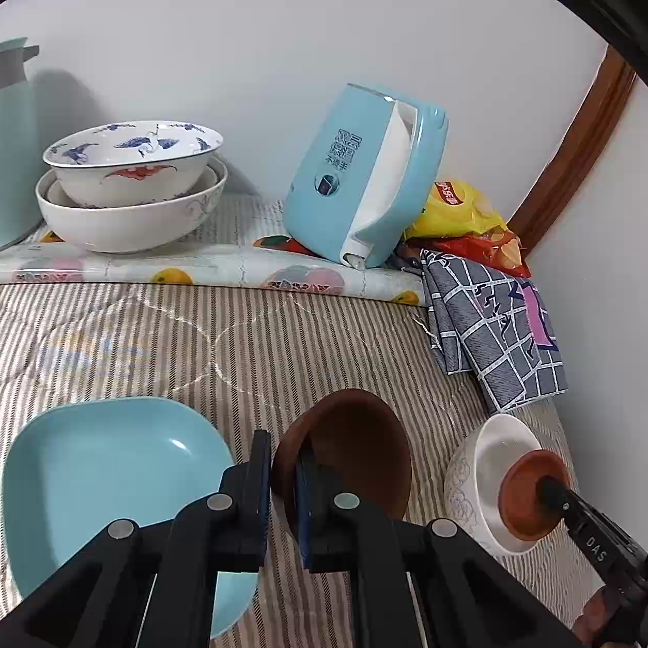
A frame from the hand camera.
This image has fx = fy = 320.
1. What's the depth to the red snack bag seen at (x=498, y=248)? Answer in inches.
13.7
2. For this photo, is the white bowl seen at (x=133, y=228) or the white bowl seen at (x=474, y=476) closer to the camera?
white bowl seen at (x=474, y=476)
